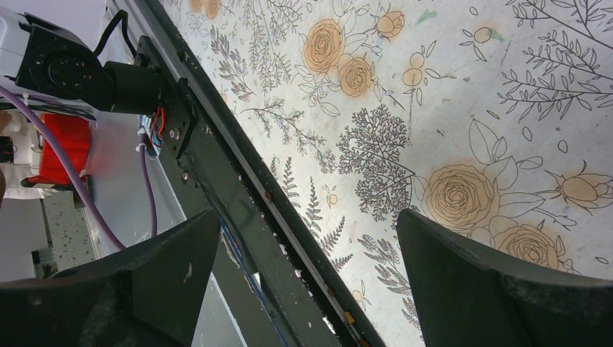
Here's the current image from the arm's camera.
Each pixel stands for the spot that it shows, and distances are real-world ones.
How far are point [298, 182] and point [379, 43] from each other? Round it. About 5 inches.
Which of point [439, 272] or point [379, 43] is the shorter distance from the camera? Point [439, 272].
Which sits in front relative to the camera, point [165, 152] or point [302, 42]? Point [302, 42].
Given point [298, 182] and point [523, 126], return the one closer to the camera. Point [523, 126].
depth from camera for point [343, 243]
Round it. About 9 inches.
